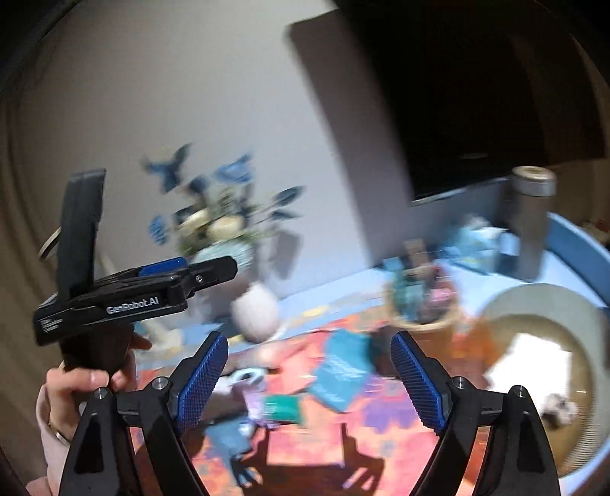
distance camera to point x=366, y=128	15in.
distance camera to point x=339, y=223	19in.
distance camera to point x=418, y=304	9in.
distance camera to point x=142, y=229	18in.
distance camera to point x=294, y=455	10in.
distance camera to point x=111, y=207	16in.
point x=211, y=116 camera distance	14in.
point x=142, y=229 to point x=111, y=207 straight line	5in.
